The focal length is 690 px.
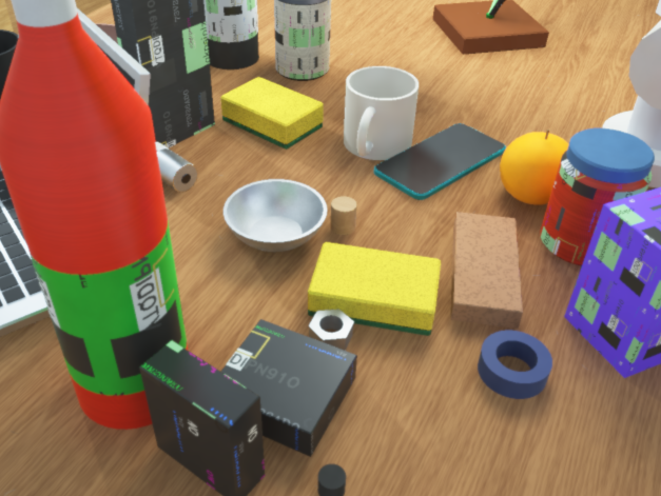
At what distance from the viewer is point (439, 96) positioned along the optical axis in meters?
0.909

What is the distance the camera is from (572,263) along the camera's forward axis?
2.175 ft

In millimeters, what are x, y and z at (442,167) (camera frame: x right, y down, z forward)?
(122, -88, 767)

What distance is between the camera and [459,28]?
1012mm

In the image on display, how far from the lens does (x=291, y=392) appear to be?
502 millimetres

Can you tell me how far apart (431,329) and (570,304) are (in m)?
0.120

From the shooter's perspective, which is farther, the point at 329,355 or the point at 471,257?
the point at 471,257

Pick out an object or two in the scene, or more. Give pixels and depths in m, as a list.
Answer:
- sponge [376,288]: 0.588 m
- box [648,278]: 0.508 m
- nut [332,322]: 0.585 m

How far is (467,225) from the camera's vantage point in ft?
2.194

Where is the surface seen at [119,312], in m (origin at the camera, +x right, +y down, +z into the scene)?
(-0.133, 0.040, 0.432)

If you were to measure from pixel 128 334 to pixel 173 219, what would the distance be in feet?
0.874

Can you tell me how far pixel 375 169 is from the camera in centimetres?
76.3

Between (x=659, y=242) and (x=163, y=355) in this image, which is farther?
(x=659, y=242)

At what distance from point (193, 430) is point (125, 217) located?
0.144 m

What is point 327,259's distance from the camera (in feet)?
2.013

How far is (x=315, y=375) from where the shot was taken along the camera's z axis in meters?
0.515

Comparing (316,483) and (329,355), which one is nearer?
(316,483)

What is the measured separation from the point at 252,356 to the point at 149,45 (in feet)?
1.211
